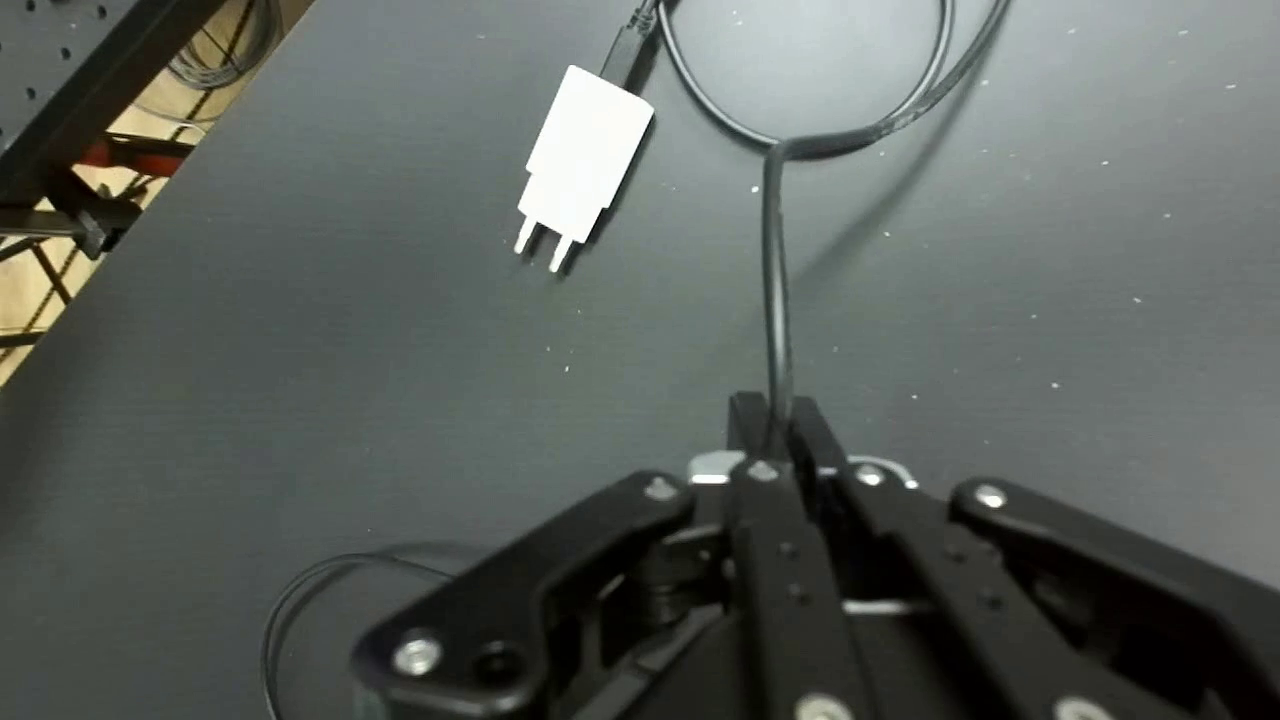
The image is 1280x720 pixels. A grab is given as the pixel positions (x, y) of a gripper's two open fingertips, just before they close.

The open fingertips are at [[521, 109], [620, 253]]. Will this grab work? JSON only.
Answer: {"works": true}

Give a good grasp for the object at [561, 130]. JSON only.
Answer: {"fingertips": [[518, 142], [637, 207]]}

